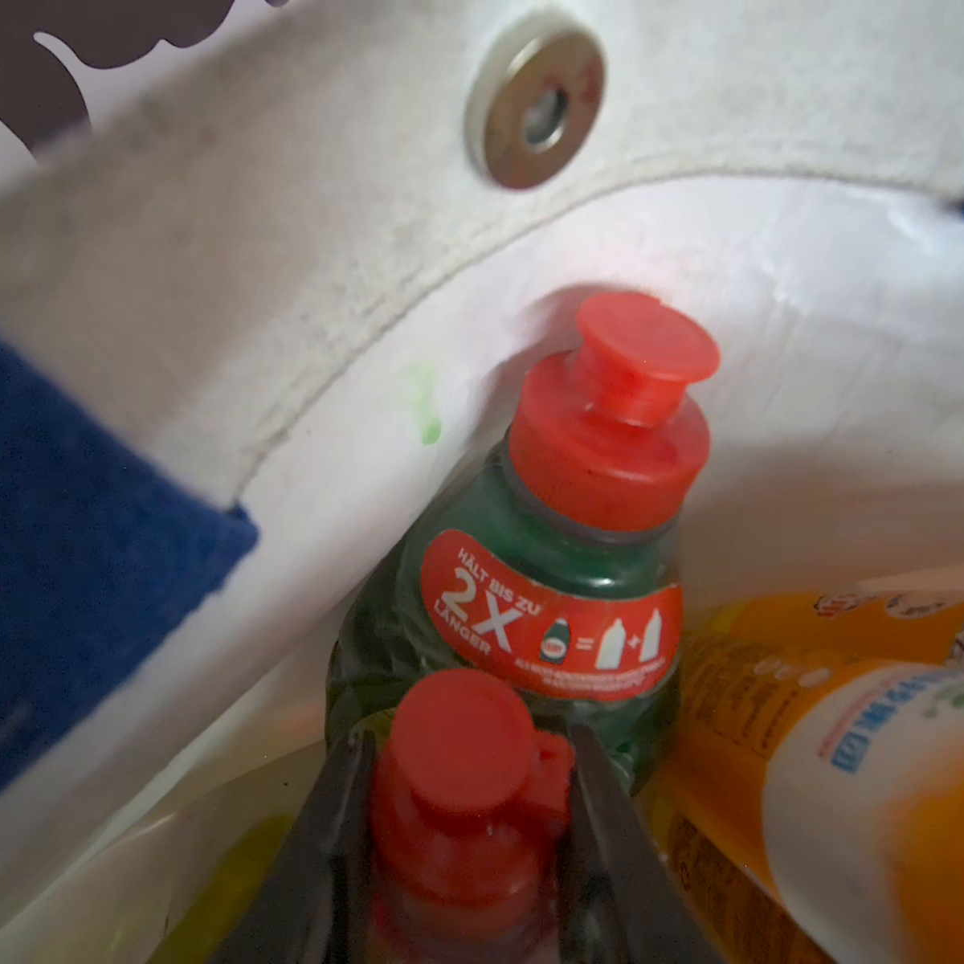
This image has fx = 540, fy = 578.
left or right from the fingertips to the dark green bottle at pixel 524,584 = right
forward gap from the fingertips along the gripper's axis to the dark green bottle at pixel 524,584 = 0.5 inches
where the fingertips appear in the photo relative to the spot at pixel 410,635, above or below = below
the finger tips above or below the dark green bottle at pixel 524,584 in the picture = below
